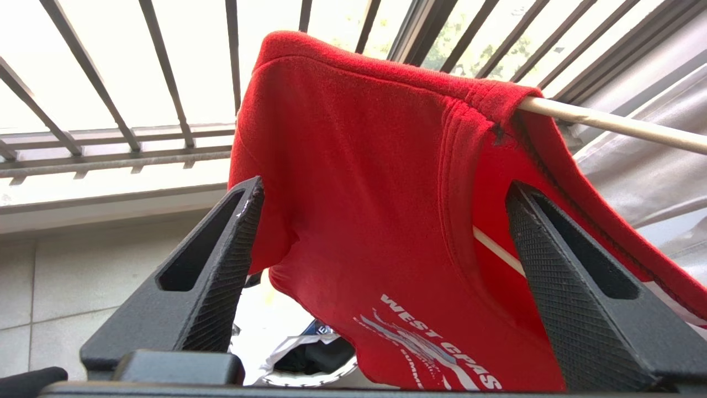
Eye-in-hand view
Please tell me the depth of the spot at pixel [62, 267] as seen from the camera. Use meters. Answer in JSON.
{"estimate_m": 1.098}
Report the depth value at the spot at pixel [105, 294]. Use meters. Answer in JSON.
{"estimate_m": 1.104}
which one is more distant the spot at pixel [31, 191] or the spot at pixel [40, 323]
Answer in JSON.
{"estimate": "spot at pixel [40, 323]"}
